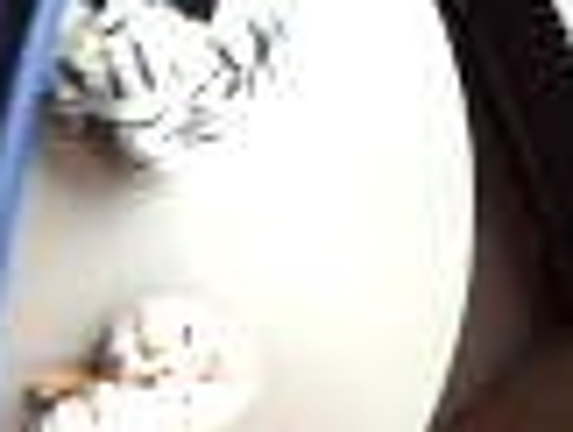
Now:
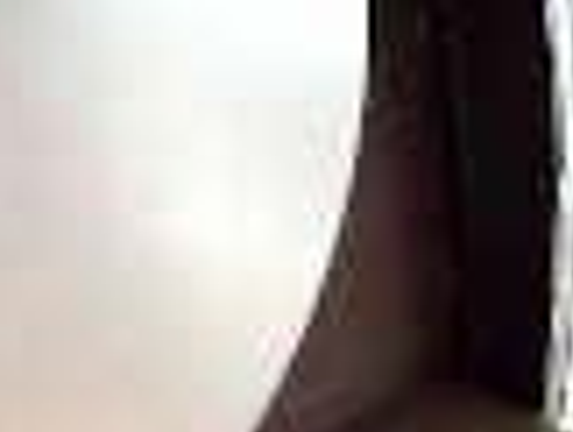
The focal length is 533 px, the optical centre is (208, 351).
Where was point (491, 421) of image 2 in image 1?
out of view
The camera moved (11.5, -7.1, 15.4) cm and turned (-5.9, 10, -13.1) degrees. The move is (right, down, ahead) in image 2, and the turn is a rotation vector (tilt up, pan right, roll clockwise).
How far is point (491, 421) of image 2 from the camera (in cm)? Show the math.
Same point in image 1: out of view, so can't triangulate
Estimated depth ≈ 98.5 cm
